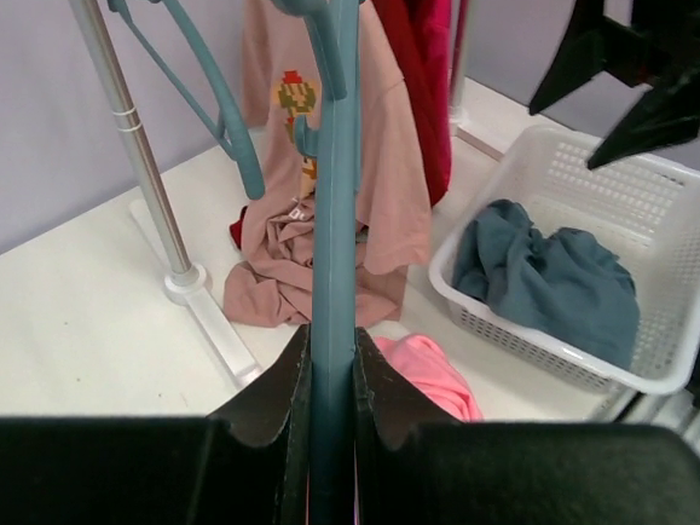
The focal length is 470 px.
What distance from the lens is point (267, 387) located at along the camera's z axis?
0.092 meters

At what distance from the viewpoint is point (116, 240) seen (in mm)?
698

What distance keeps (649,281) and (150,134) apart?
760 mm

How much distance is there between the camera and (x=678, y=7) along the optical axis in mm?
338

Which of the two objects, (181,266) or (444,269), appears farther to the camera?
(181,266)

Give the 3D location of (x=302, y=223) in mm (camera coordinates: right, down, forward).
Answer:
(-58, -48, 578)

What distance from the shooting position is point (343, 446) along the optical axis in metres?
0.107

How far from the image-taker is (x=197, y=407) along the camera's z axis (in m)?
0.531

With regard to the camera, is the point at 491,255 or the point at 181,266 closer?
the point at 491,255

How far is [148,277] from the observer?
65.2 cm

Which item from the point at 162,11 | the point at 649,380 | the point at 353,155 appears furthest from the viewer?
the point at 162,11

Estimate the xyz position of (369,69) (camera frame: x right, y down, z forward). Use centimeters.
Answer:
(1.6, -15.5, 38.4)

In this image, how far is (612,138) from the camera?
370 mm

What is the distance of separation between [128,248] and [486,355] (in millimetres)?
522

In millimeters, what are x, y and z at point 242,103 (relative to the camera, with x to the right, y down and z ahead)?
(-182, -268, 800)

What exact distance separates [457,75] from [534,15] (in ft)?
0.783

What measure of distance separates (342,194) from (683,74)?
333 mm

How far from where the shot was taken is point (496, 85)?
1.005 m

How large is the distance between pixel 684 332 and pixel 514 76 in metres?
0.667

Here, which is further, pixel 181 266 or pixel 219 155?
pixel 219 155

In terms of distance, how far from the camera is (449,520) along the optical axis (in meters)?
0.036

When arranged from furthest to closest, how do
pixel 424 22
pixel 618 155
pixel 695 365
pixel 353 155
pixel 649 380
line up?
pixel 695 365
pixel 424 22
pixel 649 380
pixel 618 155
pixel 353 155

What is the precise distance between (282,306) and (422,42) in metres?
0.342
